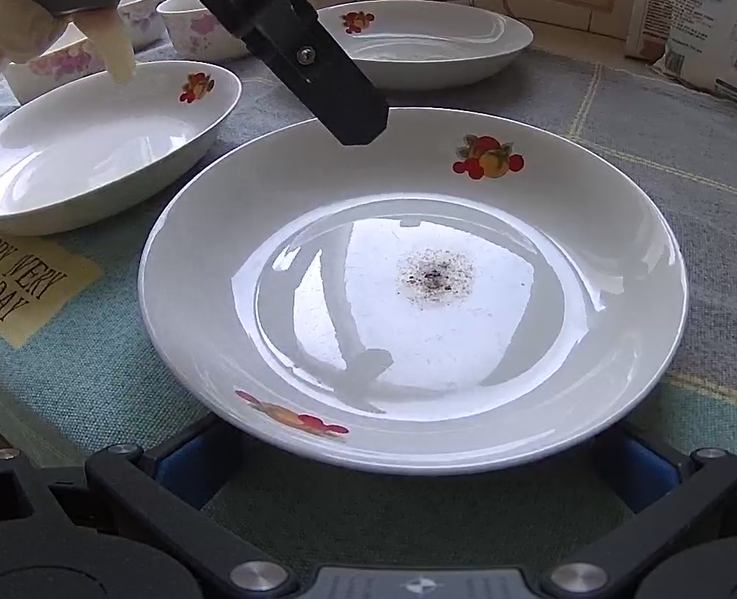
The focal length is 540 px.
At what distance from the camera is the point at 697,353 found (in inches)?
6.56

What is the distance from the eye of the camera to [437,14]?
410mm

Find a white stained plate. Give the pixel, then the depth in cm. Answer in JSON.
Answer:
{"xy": [410, 304], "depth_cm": 18.6}

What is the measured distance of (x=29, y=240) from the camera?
23.7 centimetres

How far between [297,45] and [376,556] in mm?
131

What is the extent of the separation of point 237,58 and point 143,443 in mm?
352

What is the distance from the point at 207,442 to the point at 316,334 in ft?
0.224

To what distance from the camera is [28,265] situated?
0.717 ft

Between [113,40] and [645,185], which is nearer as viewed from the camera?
[113,40]

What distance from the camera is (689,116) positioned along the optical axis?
1.037 ft

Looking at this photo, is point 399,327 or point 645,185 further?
point 645,185

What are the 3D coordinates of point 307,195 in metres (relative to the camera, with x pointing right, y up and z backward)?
(-0.026, 0.044, -0.226)

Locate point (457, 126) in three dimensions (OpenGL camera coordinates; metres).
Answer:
(0.039, 0.078, -0.235)

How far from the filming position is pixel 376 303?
0.612ft

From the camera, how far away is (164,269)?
17.0 centimetres

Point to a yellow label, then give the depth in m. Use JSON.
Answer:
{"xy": [16, 278], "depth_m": 0.211}

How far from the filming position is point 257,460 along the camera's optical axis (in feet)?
0.482

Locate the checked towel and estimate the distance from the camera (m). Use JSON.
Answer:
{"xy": [732, 172], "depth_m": 0.262}

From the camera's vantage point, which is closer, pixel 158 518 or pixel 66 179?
pixel 158 518

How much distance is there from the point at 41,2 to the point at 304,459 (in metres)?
0.172
